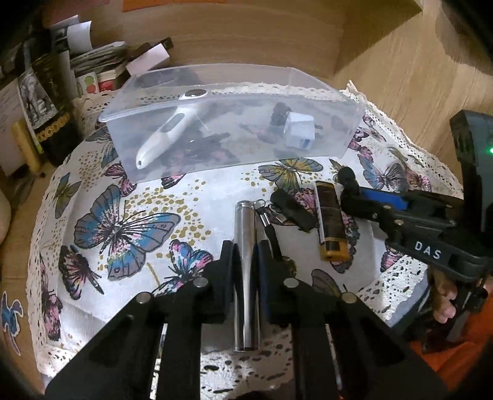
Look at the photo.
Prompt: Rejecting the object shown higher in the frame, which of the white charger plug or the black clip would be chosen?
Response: The black clip

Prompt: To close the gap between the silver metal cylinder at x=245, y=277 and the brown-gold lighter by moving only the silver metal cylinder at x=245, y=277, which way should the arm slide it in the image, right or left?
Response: Right

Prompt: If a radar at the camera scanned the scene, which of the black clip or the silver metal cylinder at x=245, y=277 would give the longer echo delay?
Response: The black clip

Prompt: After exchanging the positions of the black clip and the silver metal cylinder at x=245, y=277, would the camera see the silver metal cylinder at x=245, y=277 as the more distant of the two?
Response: Yes

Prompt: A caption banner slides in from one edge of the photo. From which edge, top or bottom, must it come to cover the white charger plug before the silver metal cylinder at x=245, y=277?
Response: Top

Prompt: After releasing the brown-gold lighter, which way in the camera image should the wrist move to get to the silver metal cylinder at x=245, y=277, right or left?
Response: Left

